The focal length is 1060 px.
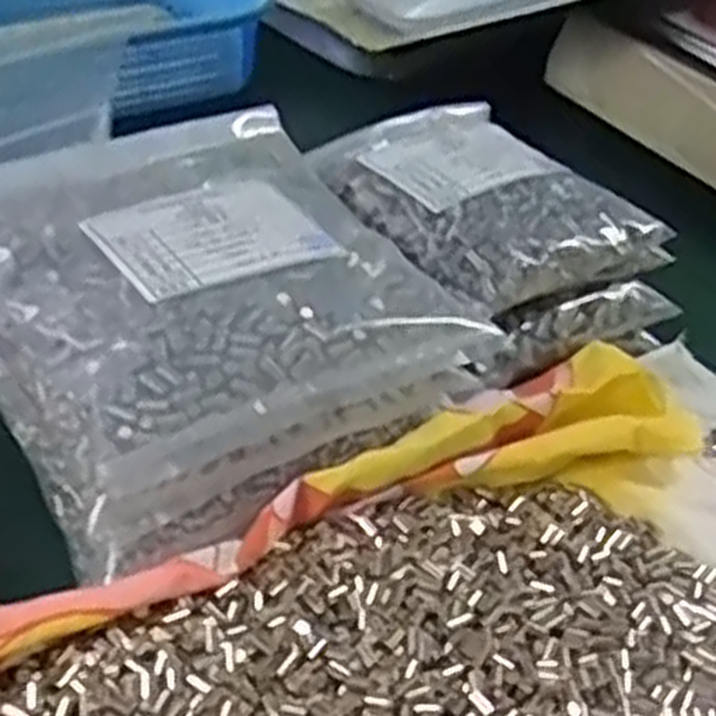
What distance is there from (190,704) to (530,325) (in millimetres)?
260

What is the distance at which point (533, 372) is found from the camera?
0.553 meters

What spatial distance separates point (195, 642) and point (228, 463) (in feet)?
0.253

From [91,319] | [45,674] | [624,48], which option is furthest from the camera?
[624,48]

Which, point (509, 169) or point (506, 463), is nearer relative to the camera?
point (506, 463)

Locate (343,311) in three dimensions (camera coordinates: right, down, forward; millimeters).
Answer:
(-5, -20, 476)

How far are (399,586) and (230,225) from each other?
182 mm

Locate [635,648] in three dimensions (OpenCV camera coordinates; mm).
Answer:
(121, 127, 444)

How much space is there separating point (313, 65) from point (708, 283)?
15.46 inches

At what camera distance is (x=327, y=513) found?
0.494m

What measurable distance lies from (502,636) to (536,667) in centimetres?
2.0

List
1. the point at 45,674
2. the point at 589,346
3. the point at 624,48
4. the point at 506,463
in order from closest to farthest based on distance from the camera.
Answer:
the point at 45,674 < the point at 506,463 < the point at 589,346 < the point at 624,48

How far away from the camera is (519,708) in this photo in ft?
1.343

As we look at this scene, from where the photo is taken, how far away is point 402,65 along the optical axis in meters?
0.897

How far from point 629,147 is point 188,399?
0.512 m

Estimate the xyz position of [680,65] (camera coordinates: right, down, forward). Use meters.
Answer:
(0.230, -0.208, 0.754)

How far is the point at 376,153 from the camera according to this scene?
1.966 feet

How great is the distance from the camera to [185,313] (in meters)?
0.459

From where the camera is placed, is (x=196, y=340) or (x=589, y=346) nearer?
(x=196, y=340)

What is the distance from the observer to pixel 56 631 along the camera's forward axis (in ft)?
1.379

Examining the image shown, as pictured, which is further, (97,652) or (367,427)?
(367,427)

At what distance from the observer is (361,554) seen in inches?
18.60

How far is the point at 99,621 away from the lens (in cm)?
42.7
